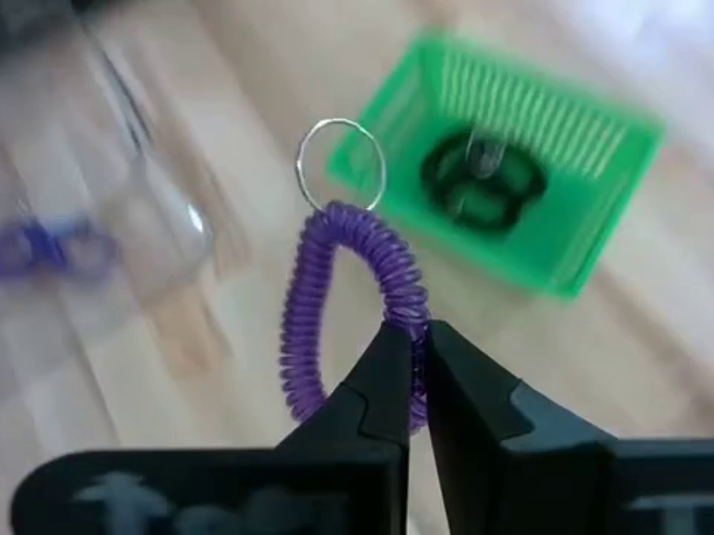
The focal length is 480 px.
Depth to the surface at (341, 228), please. About 111 millimeters.
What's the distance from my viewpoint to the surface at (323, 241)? About 114 millimeters.
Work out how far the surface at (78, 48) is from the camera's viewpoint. About 422 millimeters.
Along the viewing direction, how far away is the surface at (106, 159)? About 378 millimeters.
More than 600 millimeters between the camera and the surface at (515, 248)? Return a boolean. False
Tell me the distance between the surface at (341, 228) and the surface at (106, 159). About 335 millimeters.
